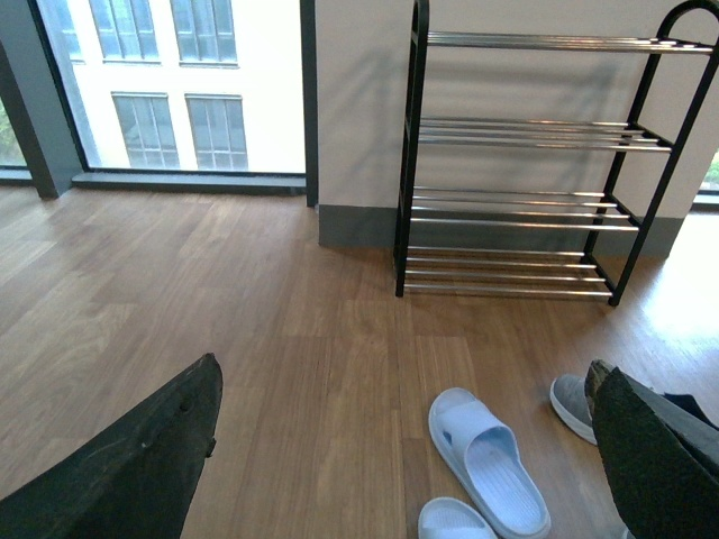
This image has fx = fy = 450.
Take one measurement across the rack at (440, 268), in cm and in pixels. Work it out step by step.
Real size ≈ 49.3 cm
Edges: (404, 141), (680, 153)
Size in pixels = √((680 − 404)² + (153 − 141)²) = 276 px
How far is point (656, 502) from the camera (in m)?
0.08
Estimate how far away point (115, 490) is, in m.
0.06
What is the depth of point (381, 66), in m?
1.00
